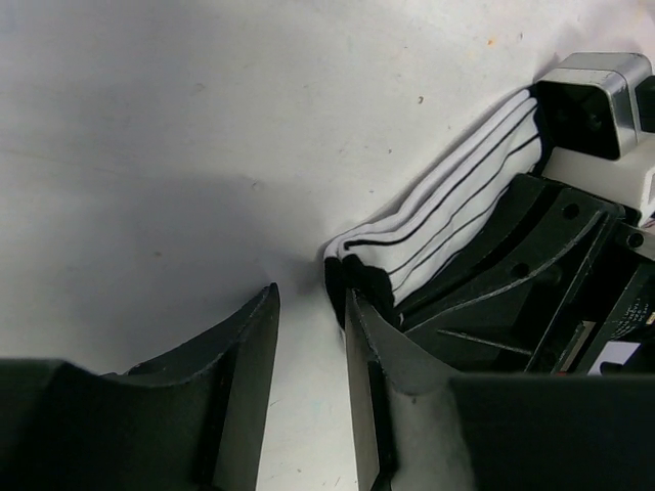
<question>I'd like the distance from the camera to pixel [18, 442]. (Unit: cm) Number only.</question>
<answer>3.3</answer>
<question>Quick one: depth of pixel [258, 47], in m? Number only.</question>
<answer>0.108</answer>
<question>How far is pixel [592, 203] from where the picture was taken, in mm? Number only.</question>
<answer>171</answer>
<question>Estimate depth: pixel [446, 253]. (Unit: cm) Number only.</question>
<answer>20.2</answer>
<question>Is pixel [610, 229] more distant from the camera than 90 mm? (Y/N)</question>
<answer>Y</answer>
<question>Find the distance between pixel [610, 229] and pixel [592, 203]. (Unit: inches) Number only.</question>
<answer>0.6</answer>
